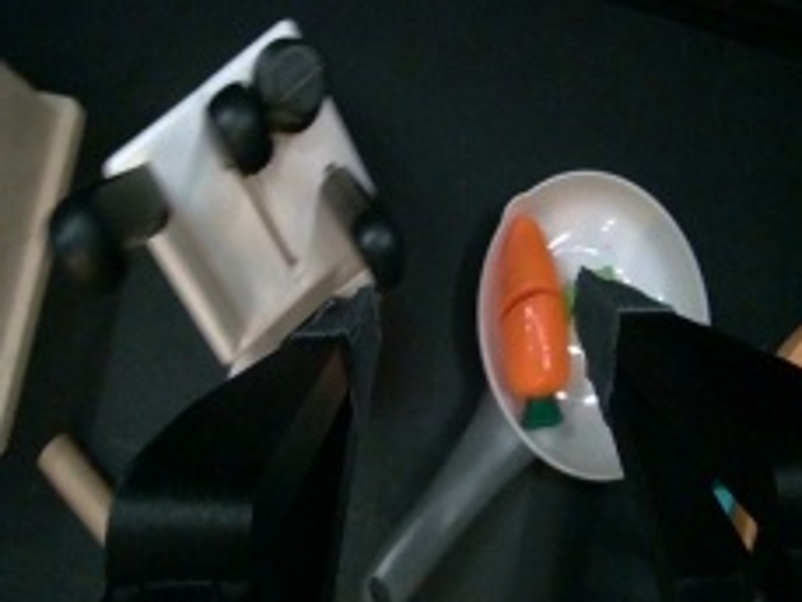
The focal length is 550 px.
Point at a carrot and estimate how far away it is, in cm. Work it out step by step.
Position in the image: (530, 295)
Edge pixels: (498, 308), (561, 304)
Size in pixels = √((561 - 498)² + (308 - 304)²) = 63 px
Physical size ≈ 3.0 cm
Distance = focal length · physical size / size in pixels = 550 · 3.0 / 63 = 26.2 cm
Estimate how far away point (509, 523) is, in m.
0.261
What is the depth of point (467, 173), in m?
0.295
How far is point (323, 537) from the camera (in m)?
0.107
